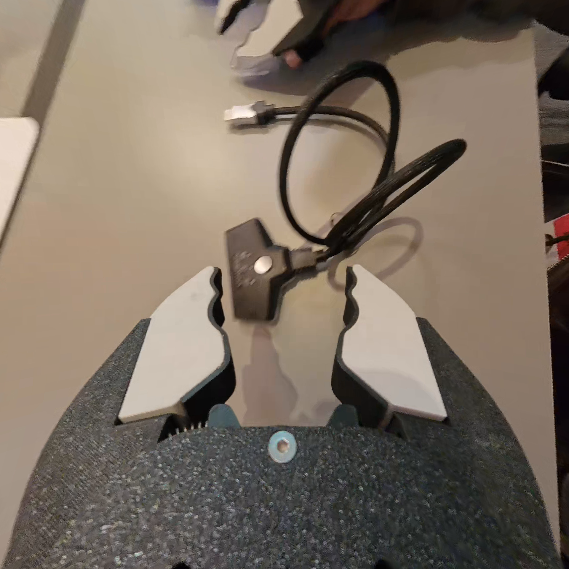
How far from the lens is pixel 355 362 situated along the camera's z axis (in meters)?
0.072

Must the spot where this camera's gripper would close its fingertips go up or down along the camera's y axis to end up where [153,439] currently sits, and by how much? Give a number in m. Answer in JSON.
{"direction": "down", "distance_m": 0.045}

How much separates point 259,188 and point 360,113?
12.6 centimetres

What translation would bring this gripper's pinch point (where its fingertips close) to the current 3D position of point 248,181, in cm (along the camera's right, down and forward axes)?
(-3.8, -10.2, 11.4)

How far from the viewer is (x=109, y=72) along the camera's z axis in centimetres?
31.7

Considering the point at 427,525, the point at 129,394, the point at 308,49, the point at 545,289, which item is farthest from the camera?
the point at 308,49

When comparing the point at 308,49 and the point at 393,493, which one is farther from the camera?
the point at 308,49

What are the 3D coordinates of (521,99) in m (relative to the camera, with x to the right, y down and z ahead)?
(0.230, -0.180, 0.232)

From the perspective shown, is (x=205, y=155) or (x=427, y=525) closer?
(x=427, y=525)

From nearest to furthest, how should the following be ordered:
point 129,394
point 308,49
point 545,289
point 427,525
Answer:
1. point 427,525
2. point 129,394
3. point 545,289
4. point 308,49

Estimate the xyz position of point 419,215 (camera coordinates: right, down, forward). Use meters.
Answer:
(0.127, -0.065, 0.225)

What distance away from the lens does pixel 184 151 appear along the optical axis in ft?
0.907

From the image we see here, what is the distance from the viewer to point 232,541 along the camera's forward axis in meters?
0.038

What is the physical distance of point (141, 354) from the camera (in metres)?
0.075

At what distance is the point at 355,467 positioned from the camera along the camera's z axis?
0.153ft

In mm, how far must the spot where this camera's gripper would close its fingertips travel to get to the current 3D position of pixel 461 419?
105

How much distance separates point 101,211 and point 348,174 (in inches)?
11.04

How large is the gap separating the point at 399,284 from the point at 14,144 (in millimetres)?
498

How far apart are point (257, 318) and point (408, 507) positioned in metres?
0.174

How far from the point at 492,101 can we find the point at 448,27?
4.11 inches

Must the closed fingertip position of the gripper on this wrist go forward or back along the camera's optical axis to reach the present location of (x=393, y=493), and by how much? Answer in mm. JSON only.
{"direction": "back", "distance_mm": 100}

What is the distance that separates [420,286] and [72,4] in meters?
0.622

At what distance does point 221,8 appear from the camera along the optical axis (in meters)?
0.240

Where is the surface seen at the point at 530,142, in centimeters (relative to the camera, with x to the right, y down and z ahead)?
(23.0, -13.3, 22.3)

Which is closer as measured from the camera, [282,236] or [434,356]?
[434,356]

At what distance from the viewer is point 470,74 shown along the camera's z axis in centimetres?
24.5

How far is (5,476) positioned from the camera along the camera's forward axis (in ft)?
0.759
